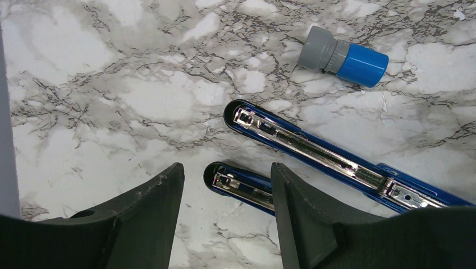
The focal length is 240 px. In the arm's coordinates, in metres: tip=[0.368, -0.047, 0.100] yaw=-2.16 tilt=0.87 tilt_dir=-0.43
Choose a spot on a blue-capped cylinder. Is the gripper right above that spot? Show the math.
Blue-capped cylinder: pixel (351, 61)
Where the gripper would land: (249, 155)
Gap right in the picture: about 0.084 m
Gap up in the picture: about 0.076 m
Picture right, in the arm's axes = (cos(yaw), sin(yaw)) = (cos(-2.16), sin(-2.16)) = (-0.556, -0.831)
Picture up, in the arm's axes = (-sin(yaw), cos(yaw)) = (0.831, -0.556)
Move = gap right * picture right + gap up * picture up = 0.084 * (-0.556, -0.831) + 0.076 * (0.831, -0.556) = (0.016, -0.112) m
New position = tip + move = (0.368, -0.047) + (0.016, -0.112) = (0.384, -0.159) m
Length of the move = sqrt(0.016^2 + (-0.112)^2) = 0.113 m
Lined up (within 0.02 m)? 0.113 >= 0.02, so no
